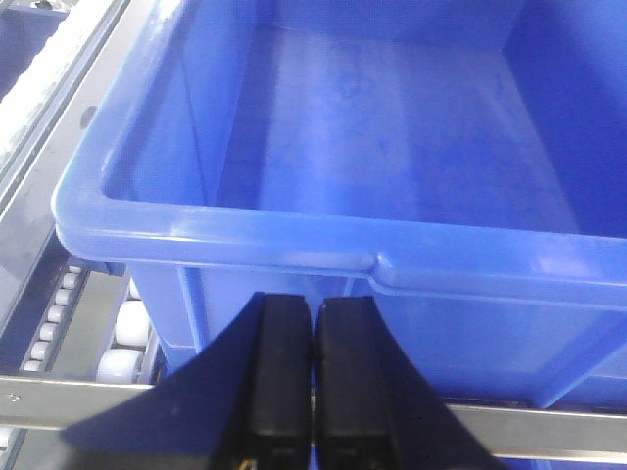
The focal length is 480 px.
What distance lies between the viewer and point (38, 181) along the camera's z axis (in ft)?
1.305

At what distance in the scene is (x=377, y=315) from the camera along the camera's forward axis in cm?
10.6

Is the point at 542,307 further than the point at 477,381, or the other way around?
the point at 477,381

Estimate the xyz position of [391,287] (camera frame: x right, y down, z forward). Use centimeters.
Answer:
(3.4, 2.8, 18.1)

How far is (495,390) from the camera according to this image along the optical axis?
0.292 m

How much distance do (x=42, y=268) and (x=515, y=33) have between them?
0.552m

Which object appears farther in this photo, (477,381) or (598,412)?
(598,412)

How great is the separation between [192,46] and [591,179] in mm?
336

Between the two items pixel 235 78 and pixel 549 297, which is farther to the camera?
pixel 235 78

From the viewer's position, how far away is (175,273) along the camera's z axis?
0.679ft

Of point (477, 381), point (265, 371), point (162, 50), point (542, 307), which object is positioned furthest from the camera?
point (477, 381)

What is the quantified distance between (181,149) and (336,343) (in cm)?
21.7

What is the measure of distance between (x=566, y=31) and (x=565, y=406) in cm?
35.1

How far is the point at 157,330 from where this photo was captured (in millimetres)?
255

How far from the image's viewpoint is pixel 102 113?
21.6 centimetres

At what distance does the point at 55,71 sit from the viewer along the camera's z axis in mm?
541

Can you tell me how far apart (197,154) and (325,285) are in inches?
6.59

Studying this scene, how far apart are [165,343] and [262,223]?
4.83 inches

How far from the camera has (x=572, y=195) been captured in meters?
0.429

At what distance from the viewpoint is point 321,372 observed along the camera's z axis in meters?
0.089

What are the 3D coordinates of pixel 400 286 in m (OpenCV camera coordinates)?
(0.037, 0.028, 0.180)

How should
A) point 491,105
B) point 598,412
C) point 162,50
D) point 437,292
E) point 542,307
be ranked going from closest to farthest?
point 437,292, point 542,307, point 162,50, point 598,412, point 491,105

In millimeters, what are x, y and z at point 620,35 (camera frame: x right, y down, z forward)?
(257, -142, 392)
